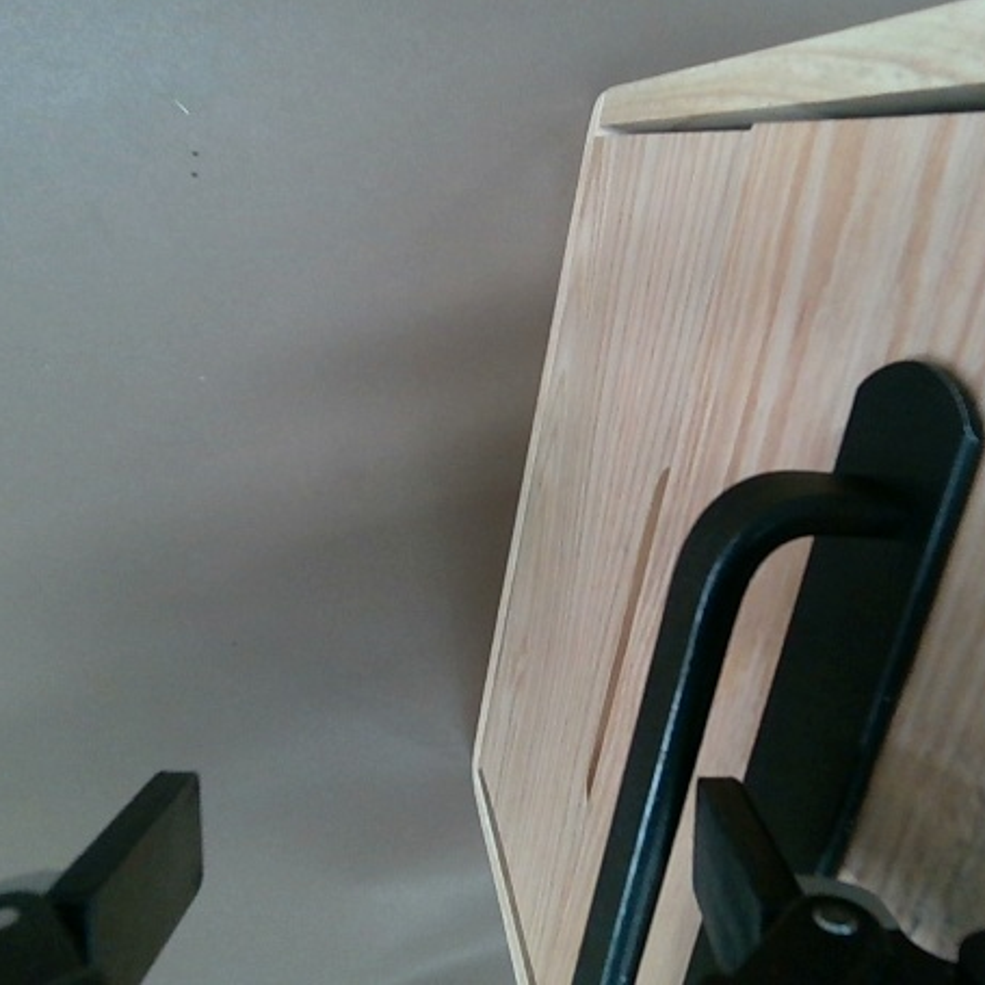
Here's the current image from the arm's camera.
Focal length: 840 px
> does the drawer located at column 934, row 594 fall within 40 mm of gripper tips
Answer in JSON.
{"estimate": false}
